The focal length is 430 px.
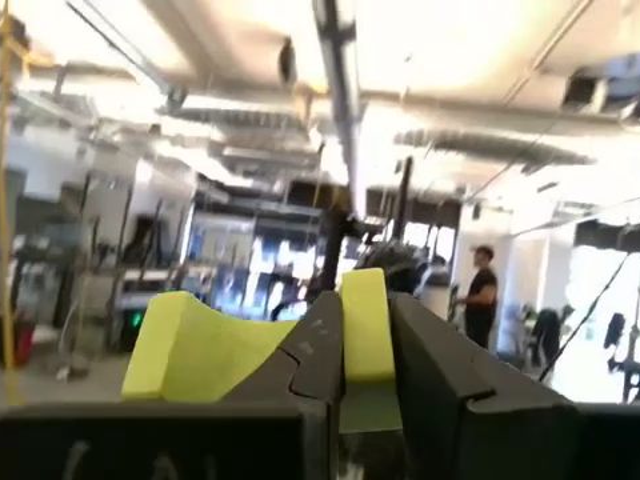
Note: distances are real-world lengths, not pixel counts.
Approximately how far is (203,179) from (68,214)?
1.57 meters

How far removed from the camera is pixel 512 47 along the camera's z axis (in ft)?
9.97

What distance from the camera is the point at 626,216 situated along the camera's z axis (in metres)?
4.83

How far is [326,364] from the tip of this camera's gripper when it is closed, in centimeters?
4.1

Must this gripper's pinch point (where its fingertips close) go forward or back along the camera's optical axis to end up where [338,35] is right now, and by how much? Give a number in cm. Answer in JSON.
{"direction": "forward", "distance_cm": 267.6}

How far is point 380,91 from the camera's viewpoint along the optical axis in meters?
3.85

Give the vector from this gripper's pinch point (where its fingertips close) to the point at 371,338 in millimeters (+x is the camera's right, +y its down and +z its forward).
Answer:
(0, 0, -21)

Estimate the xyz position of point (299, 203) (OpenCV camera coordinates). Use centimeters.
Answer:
(-24.8, -44.0, 521.8)

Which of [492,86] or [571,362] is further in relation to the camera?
[571,362]

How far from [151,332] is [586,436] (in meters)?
0.09

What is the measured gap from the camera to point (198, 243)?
5081 mm

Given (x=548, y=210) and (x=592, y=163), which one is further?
(x=548, y=210)

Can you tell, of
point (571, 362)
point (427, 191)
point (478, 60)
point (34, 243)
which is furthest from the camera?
point (427, 191)

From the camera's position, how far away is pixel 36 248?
12.507ft

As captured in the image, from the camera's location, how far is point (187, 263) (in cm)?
502.6

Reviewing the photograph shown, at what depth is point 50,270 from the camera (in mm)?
3852

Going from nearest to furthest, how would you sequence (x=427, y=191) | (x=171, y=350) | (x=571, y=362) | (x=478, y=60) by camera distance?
1. (x=171, y=350)
2. (x=478, y=60)
3. (x=571, y=362)
4. (x=427, y=191)

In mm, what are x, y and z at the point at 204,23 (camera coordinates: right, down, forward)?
(-899, -1690, 3368)

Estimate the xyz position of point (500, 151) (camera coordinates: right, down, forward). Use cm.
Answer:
(174.6, -85.7, 416.7)

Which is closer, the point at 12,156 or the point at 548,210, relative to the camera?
the point at 12,156

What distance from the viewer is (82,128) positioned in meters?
4.69

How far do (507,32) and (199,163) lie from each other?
11.769 feet

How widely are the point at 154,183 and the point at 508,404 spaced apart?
5.33 metres

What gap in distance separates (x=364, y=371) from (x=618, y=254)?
227.79 inches

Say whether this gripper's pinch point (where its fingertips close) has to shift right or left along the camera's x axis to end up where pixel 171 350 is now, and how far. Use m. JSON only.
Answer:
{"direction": "left", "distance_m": 0.043}

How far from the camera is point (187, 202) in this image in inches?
201.91

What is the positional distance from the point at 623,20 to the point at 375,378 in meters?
3.54
